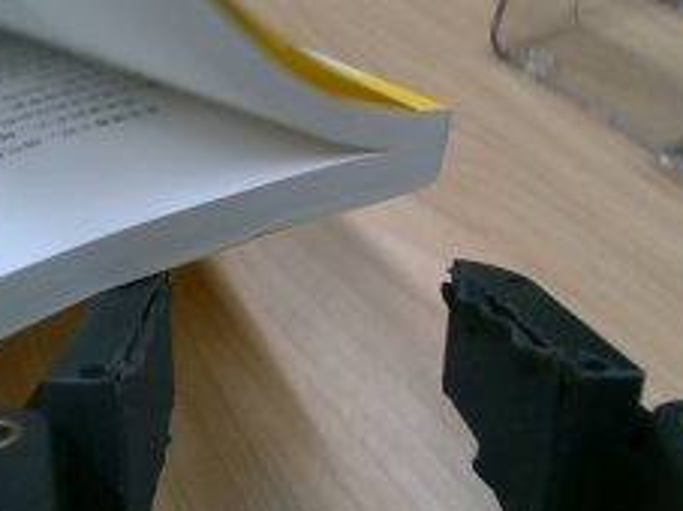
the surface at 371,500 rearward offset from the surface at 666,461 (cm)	7
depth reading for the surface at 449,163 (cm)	21
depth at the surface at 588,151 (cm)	22
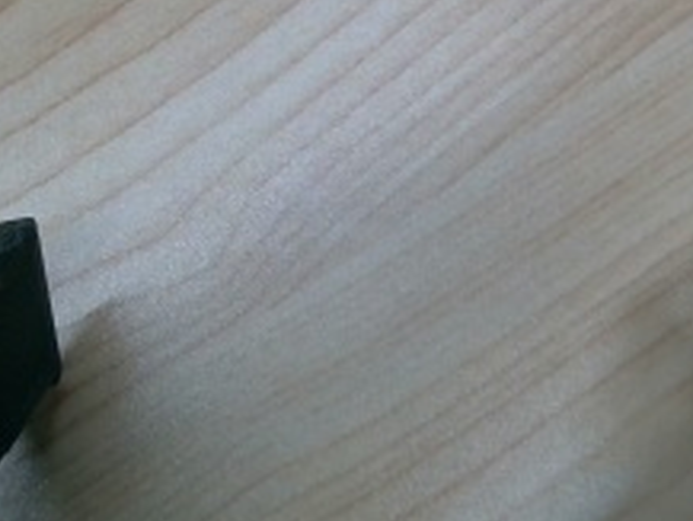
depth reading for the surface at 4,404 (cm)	7
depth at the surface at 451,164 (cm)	11
